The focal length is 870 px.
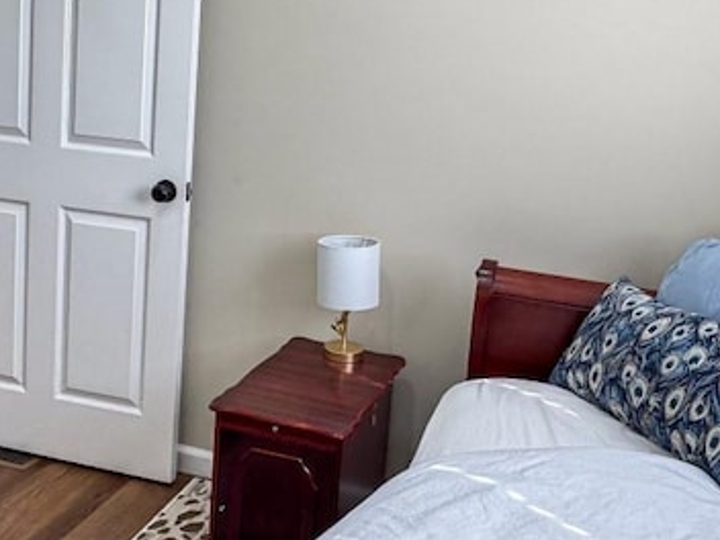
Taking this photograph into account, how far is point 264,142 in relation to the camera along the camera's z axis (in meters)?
2.54

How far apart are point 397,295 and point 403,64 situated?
661 mm

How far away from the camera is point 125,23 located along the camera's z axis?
7.92ft

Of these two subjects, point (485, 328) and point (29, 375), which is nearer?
point (485, 328)

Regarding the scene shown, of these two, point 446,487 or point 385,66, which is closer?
point 446,487

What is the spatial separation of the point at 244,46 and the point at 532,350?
1.18 metres

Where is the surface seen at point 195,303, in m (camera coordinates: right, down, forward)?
(-0.51, 0.10, 2.71)

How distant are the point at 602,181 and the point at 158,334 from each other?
1352 millimetres

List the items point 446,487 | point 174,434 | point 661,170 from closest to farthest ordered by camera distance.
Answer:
1. point 446,487
2. point 661,170
3. point 174,434

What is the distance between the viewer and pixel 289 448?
2067 millimetres

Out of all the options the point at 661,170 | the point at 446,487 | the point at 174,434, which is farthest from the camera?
the point at 174,434

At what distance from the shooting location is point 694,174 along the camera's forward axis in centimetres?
224

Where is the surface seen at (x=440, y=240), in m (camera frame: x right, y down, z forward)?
(0.23, -0.09, 2.46)

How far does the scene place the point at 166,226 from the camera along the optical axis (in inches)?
99.7

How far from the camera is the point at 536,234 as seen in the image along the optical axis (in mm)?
2383

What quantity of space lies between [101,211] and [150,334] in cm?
40

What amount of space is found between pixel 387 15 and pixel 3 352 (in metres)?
1.61

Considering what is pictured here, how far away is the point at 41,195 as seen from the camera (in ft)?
8.52

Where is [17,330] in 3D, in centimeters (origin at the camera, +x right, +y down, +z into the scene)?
(-108, 19, 273)

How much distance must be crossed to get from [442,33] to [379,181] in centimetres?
45

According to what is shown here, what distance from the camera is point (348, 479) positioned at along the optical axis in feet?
7.13

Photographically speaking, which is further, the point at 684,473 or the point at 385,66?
the point at 385,66

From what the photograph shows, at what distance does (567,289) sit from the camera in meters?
2.25
